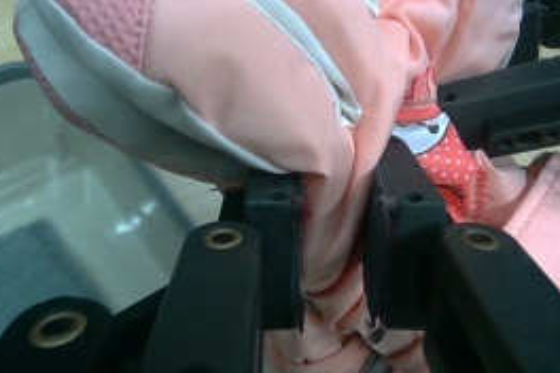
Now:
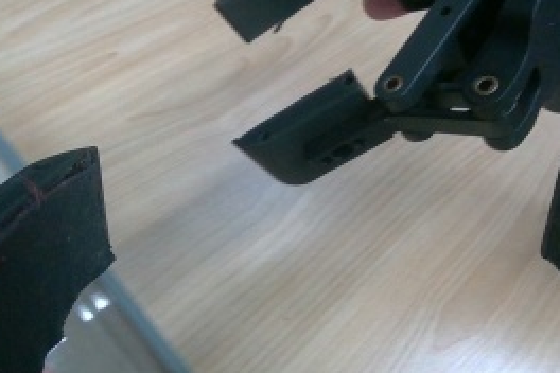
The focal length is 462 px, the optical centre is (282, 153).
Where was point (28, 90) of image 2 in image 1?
hidden
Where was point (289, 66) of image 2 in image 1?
hidden
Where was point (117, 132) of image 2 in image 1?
hidden
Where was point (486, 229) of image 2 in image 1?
hidden
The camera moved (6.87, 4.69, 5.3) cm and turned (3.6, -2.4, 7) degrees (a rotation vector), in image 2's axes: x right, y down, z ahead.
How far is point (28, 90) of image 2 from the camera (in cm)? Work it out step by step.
Match in image 1: hidden, so can't triangulate
Depth ≈ 30.4 cm
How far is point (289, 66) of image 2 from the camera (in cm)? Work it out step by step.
Match in image 1: hidden, so can't triangulate
Depth ≈ 34.8 cm
